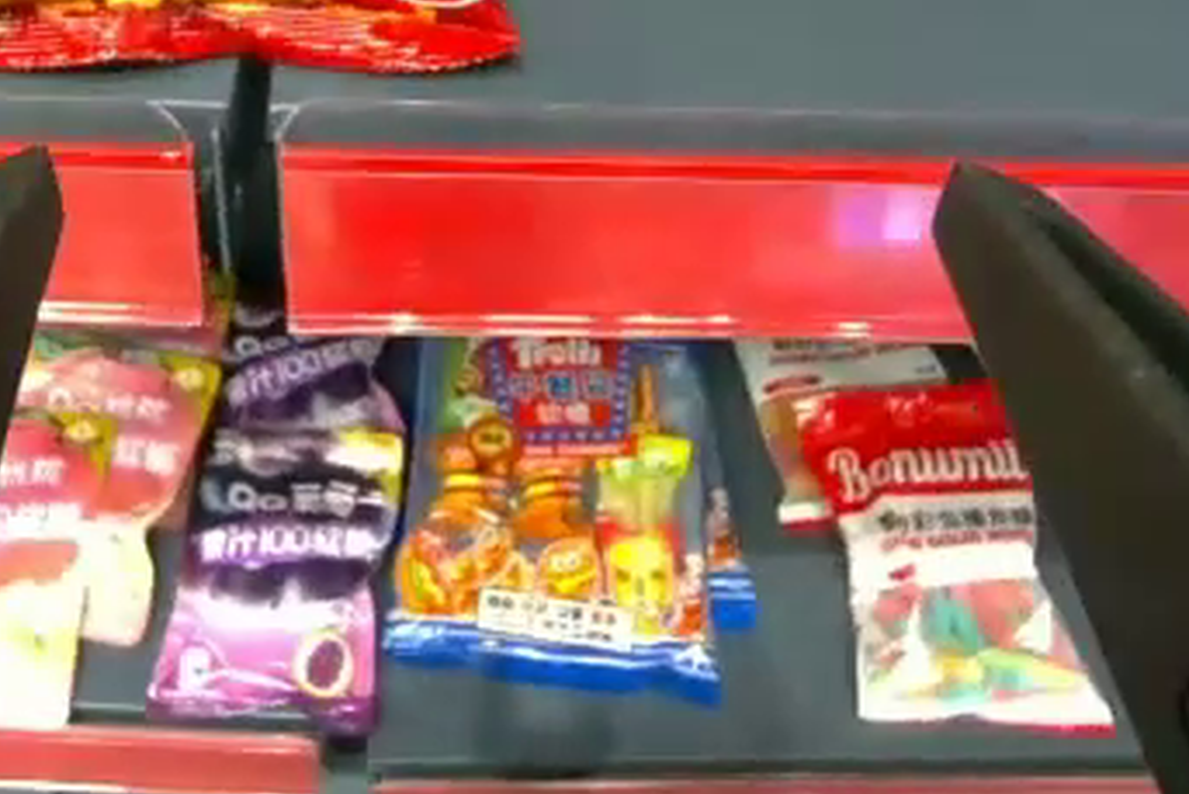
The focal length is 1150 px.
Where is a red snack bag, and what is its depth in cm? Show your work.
Pixel: (965, 653)
Edges: (914, 389), (985, 718)
Apparent size = √((985 - 914)² + (718 - 389)²) = 337 px
Real size ≈ 14.2 cm
Distance from the camera = focal length · real size / apparent size = 1150 · 14.2 / 337 = 48.5 cm
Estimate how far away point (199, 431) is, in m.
0.54
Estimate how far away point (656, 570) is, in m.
0.49
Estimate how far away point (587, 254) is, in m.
0.21
